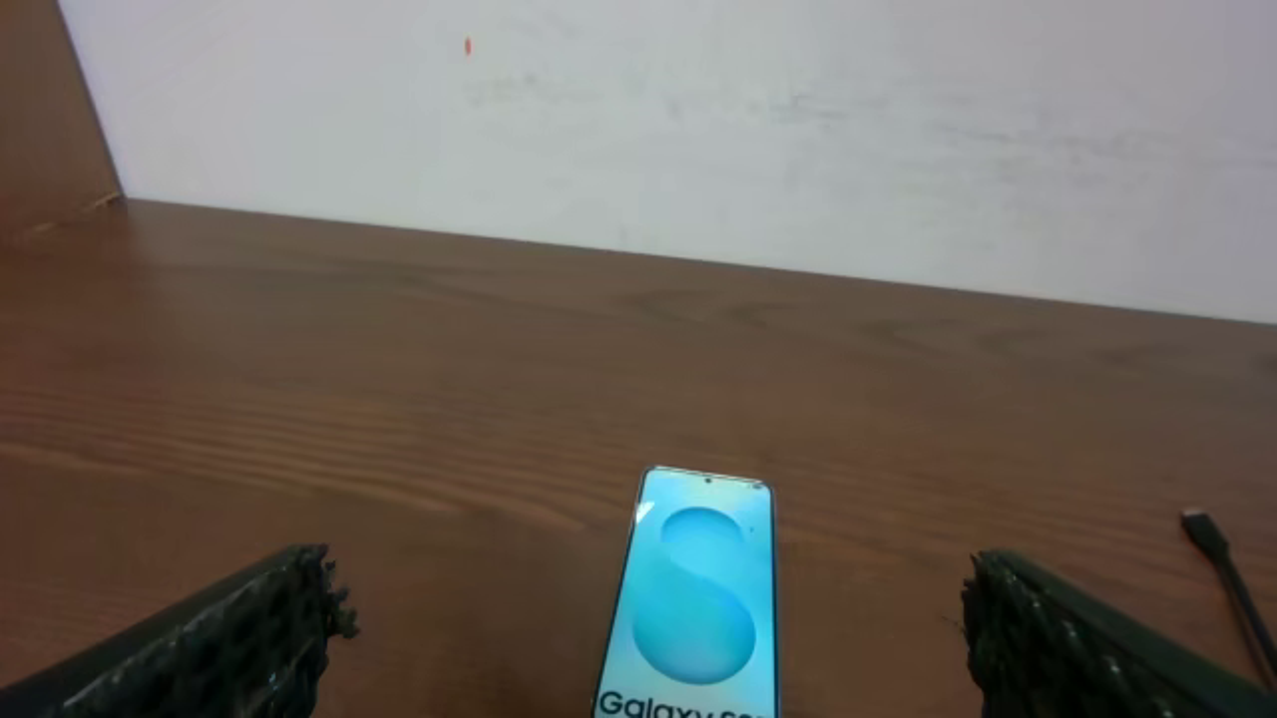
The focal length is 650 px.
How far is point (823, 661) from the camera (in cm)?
26.8
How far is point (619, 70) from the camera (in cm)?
53.7
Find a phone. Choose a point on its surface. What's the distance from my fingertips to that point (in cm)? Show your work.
Where the fingertips would meet: at (637, 589), depth ~ 9.5 cm
Phone: at (689, 661), depth ~ 25.1 cm
Forward = object depth - fingertip depth = 25.1 - 9.5 = 15.6 cm
Right of the fingertips ~ 1.9 cm
Down from the fingertips ~ 8.3 cm
Distance = sqrt(forward**2 + right**2 + down**2) = sqrt(15.6**2 + 1.9**2 + 8.3**2) = 17.8 cm
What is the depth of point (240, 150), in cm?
59.4
